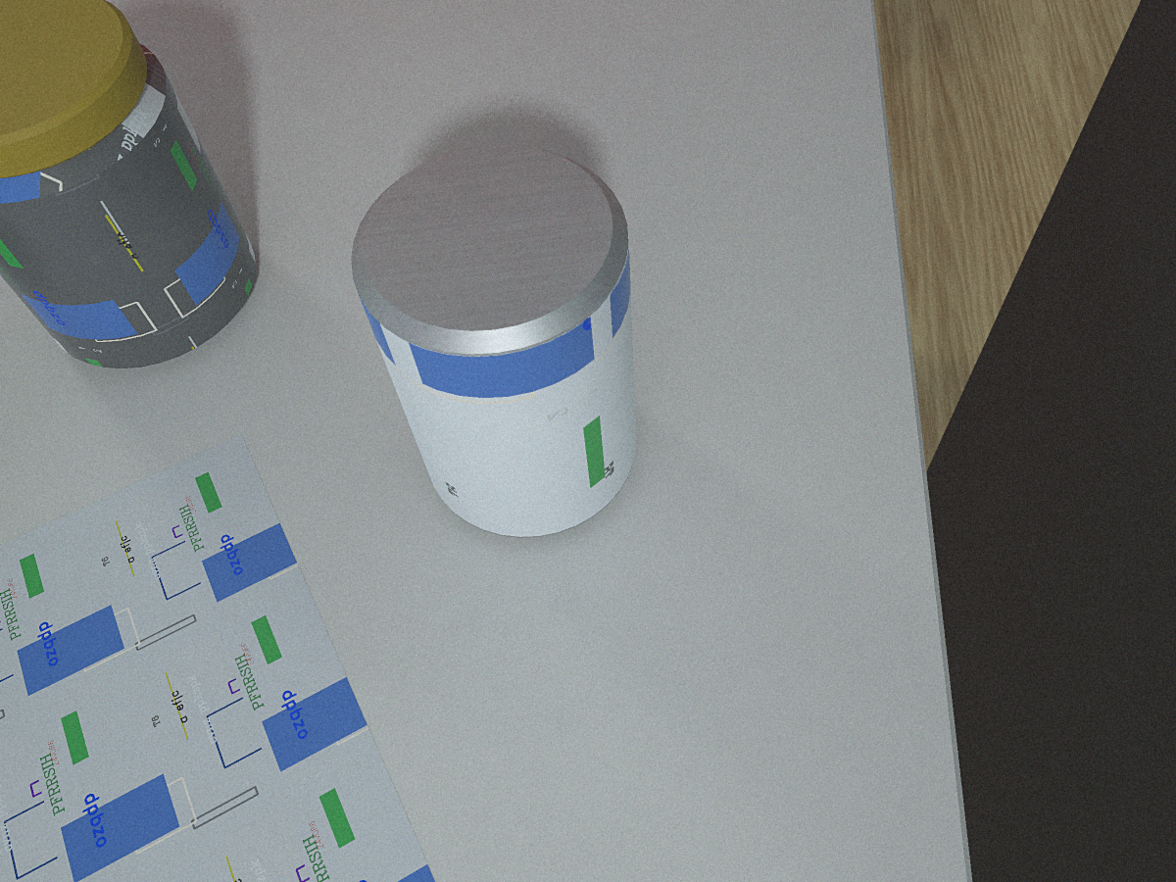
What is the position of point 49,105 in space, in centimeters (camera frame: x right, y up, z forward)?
(-16.0, 10.0, 29.7)

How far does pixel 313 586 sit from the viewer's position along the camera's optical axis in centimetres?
33.2

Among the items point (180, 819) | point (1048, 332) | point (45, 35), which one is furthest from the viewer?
point (1048, 332)

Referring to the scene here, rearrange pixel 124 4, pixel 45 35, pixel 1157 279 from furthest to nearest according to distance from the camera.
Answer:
pixel 124 4 → pixel 1157 279 → pixel 45 35

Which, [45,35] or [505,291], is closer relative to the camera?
[505,291]

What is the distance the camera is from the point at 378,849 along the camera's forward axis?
287mm

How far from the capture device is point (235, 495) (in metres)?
0.35

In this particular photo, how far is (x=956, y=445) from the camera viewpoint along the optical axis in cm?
78.5

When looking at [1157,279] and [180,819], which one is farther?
[1157,279]

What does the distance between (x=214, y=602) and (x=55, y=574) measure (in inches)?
2.31

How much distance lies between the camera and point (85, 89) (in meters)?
0.30

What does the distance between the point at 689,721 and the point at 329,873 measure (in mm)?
112

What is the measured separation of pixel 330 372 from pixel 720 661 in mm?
181

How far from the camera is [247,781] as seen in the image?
0.981ft

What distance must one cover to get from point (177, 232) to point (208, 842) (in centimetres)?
19.9

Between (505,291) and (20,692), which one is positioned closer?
(505,291)

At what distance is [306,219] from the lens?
0.42m

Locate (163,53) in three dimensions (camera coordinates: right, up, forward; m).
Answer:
(-0.208, 0.189, 0.488)

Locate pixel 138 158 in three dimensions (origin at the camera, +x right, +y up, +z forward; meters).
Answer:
(-0.143, 0.090, 0.318)

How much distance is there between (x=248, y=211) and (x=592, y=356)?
231 millimetres

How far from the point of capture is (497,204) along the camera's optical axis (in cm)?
26.7

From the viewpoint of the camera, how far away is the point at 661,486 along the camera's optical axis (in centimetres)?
34.4

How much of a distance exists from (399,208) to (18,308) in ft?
0.74
